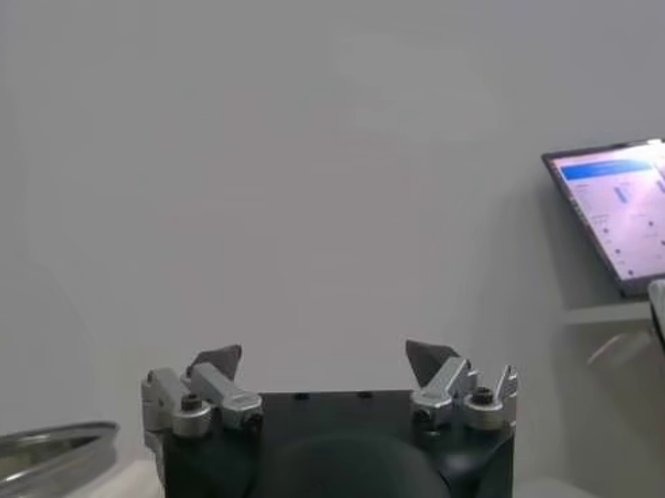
Q1. Estimate how far from the lens the surface at [588, 49] is.
A1. 30.9in

Q2. Which one is closer to the lens, the surface at [560, 352] or the surface at [129, 371], in this image?
A2. the surface at [129, 371]

Q3. Checking: how far is the surface at [417, 29] from my camera right now?
A3. 28.8in

Q4. Compute the depth of the surface at [68, 91] in camera coordinates.
A4. 24.4in

Q5. How far is the surface at [660, 249] from me, looking through this camera?
A5. 25.1in

Q6. Depth to the surface at [652, 112], please.
A6. 30.9in

Q7. distance from the surface at [129, 371] to the surface at [588, 49]?
A7. 35.3in

